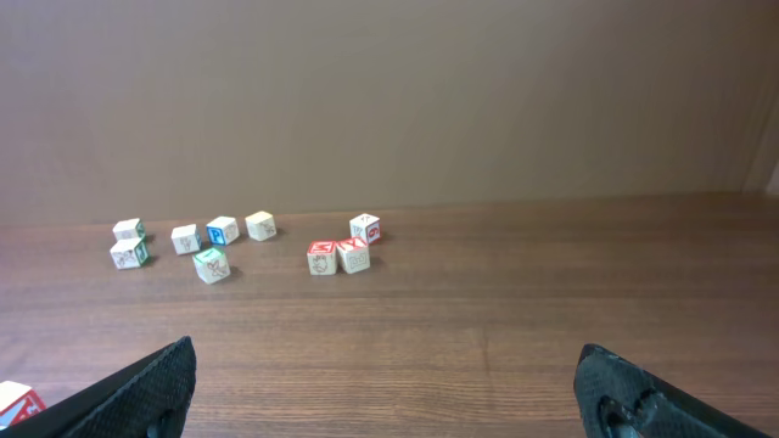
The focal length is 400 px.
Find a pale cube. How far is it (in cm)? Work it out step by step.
Pixel: (212, 267)
Edge pixels: (206, 251), (218, 280)
Size in the image = sqrt((218 - 206)**2 + (280 - 251)**2) = 31 px
Physical size ~ 3.8 cm
Distance = focal length * physical size / size in the image = 400 * 3.8 / 31 = 49.0 cm
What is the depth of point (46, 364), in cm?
36.7
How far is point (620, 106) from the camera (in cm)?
55.8
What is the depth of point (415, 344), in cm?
35.6
